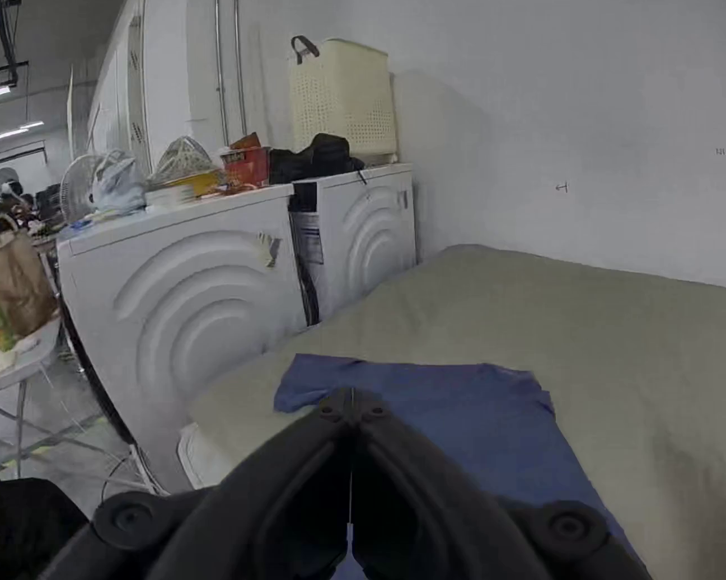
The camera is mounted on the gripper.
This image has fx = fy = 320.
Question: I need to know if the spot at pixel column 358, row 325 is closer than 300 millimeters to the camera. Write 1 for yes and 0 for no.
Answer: 0

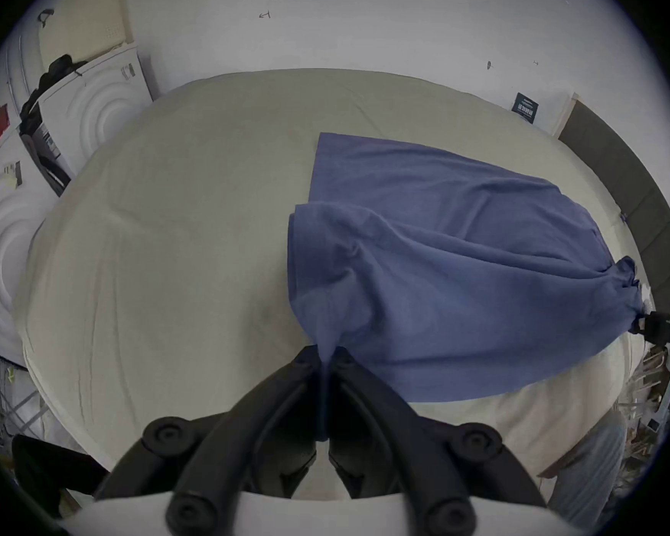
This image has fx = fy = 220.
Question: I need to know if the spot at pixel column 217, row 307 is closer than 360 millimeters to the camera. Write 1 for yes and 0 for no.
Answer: 1

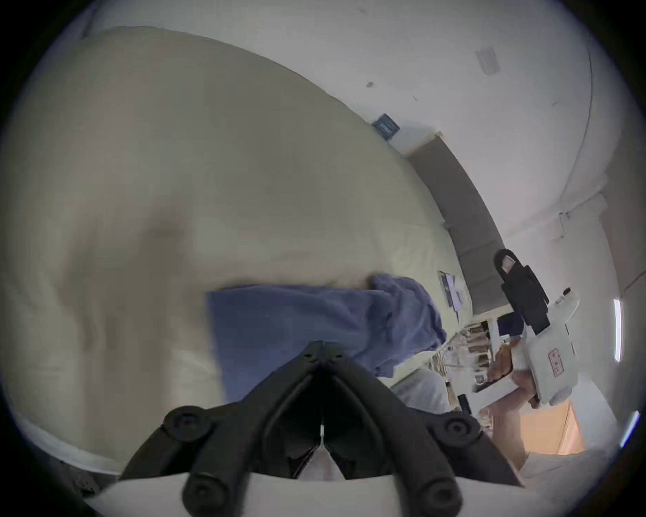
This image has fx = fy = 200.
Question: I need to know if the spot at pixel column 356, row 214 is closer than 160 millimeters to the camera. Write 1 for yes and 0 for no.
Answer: 0

